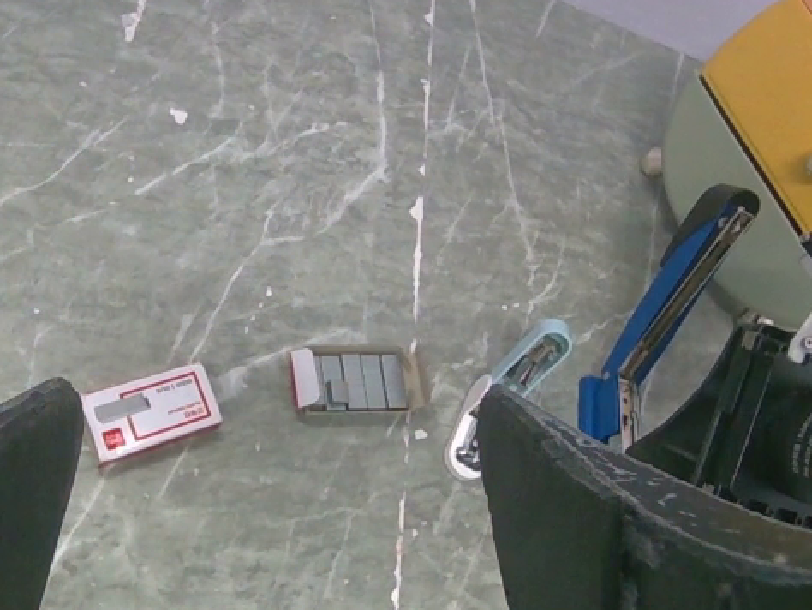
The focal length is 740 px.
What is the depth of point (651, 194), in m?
0.63
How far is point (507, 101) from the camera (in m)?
0.61
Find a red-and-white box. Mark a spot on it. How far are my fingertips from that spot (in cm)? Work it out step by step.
Where the fingertips would meet: pixel (276, 398), depth ≈ 14.9 cm
Red-and-white box: pixel (149, 410), depth ≈ 39.2 cm
Forward = object depth - fingertip depth = 39.2 - 14.9 = 24.3 cm
Right of the fingertips ≈ -7.7 cm
Down from the fingertips ≈ 3.5 cm
Distance = sqrt(forward^2 + right^2 + down^2) = sqrt(24.3^2 + (-7.7)^2 + 3.5^2) = 25.7 cm
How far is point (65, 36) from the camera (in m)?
0.48
